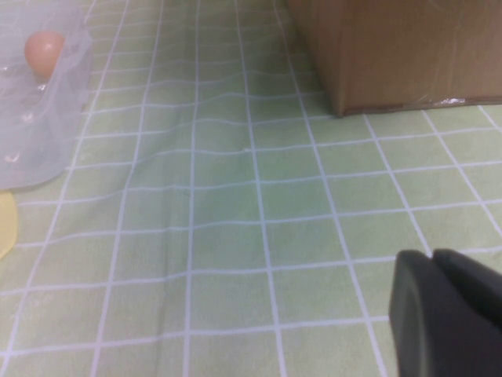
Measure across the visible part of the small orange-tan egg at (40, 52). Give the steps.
Actual size: about 4.1 cm
Endpoints: (34, 70), (49, 31)
Apparent size = sqrt((49 - 34)^2 + (70 - 31)^2) = 42 px
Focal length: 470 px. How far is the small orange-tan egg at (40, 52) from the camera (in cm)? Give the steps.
Distance = focal length * actual size / apparent size = 470 * 4.1 / 42 = 45.9 cm
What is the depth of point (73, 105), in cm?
39.6
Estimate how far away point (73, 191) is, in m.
0.35
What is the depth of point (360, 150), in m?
0.35
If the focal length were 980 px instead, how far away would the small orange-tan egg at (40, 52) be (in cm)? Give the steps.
Distance = focal length * actual size / apparent size = 980 * 4.1 / 42 = 95.7 cm
